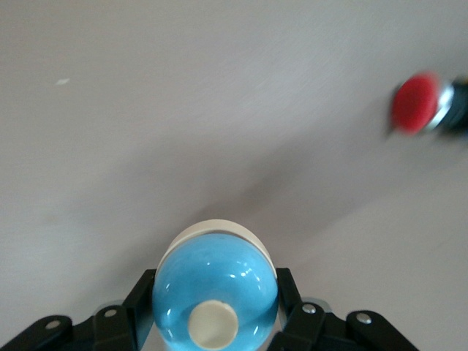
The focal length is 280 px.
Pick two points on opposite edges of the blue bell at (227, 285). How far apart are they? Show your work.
True size ≈ 5.7 cm
Edge pixels: (153, 285), (277, 285)
Size in pixels = 277 − 153 = 124 px
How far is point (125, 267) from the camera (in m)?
0.231
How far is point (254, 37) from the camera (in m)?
0.201
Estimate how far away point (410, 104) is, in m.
0.188
